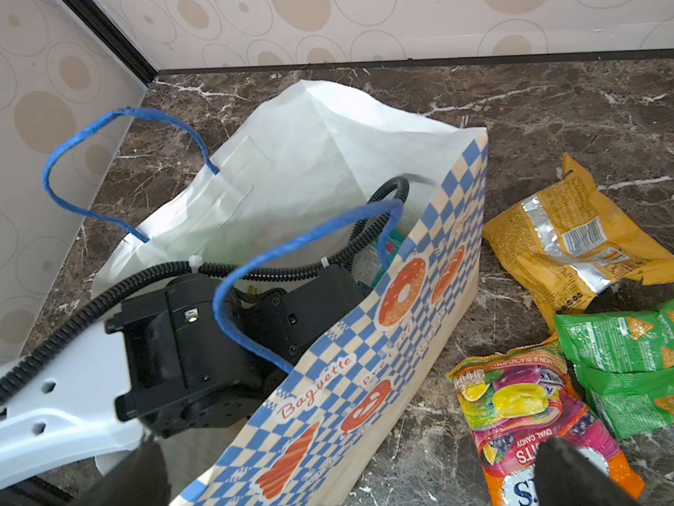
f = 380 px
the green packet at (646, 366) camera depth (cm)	33.6
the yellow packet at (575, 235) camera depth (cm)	40.0
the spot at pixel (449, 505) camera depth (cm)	40.0
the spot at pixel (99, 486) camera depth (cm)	7.9
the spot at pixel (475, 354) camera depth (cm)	44.1
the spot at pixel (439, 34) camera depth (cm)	60.3
